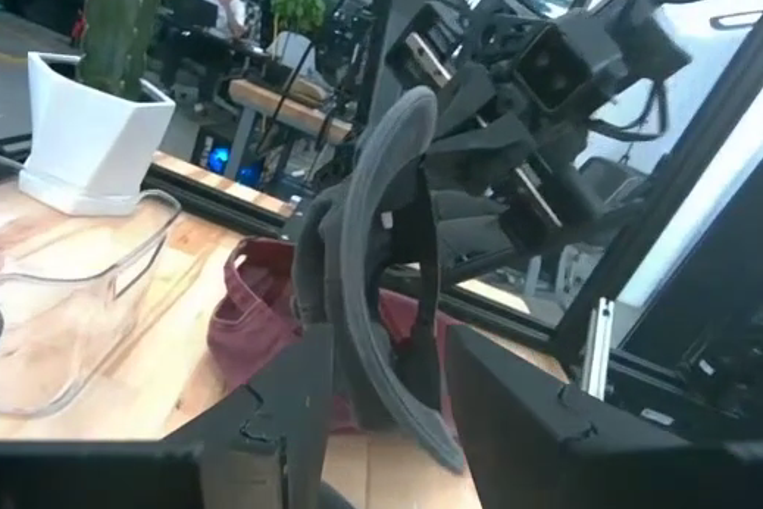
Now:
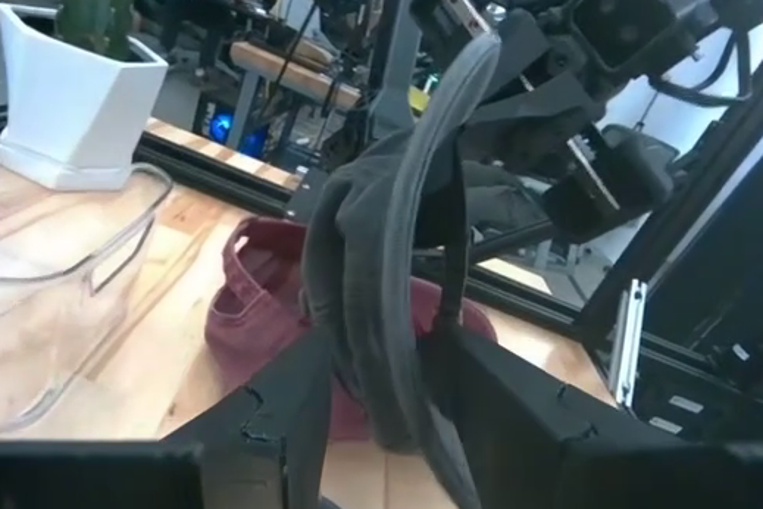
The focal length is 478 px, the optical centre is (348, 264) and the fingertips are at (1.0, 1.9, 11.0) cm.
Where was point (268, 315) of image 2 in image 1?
[263, 320]
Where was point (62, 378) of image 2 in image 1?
[83, 375]
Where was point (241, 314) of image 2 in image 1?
[240, 320]
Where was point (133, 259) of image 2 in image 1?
[145, 273]
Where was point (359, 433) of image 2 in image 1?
[343, 427]
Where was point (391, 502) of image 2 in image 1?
[373, 486]
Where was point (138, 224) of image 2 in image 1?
[153, 241]
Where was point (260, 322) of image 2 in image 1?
[257, 327]
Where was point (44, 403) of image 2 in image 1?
[69, 395]
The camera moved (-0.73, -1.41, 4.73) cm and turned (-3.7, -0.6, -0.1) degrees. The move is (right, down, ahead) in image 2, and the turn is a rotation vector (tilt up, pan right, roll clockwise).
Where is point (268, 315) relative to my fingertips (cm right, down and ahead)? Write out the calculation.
Match in image 1: (263, 320)
Lens distortion: small
With the camera's turn undone = (263, 320) rotated by (3.7, 0.6, 0.1) degrees = (269, 289)
Disparity in y = 289 − 315 = -26 px
Pixels from centre = 289 − 264 = 25 px
Depth = (focal length × move down − pixels from centre × move ahead) / disparity = (478 × (-1.41) − 25 × 4.73) / (-26) = (-673.98 − 118.25) / (-26) = -792.23 / (-26) = 30.5 cm
Right of the camera = (x − centre x) × depth / focal length = (268 − 348) × 30.5 / 478 = -5.1 cm
Down from the camera = (y − centre y) × depth / focal length = (315 − 264) × 30.5 / 478 = 3.3 cm
Offset = (right, down, depth) − fingertips = (-5.1, 3.3, 30.5) − (1.0, 1.9, 11.0) = (-6.1, 1.4, 19.5) cm
If I closed now, would that point be between the fingertips? no
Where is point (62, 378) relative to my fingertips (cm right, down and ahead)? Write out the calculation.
Match in image 1: (83, 375)
Lens distortion: small
With the camera's turn undone = (83, 375) rotated by (3.7, 0.6, 0.1) degrees = (93, 342)
Disparity in y = 342 − 378 = -36 px
Pixels from centre = 342 − 264 = 78 px
Depth = (focal length × move down − pixels from centre × move ahead) / disparity = (478 × (-1.41) − 78 × 4.73) / (-36) = (-673.98 − 368.94) / (-36) = -1042.92 / (-36) = 29.0 cm
Right of the camera ≈ -17.6 cm
Down from the camera ≈ 7.0 cm
Offset = (right, down, depth) − fingertips = (-17.6, 7.0, 29.0) − (1.0, 1.9, 11.0) = (-18.6, 5.1, 18.0) cm
If I closed now, would that point be between the fingertips? no
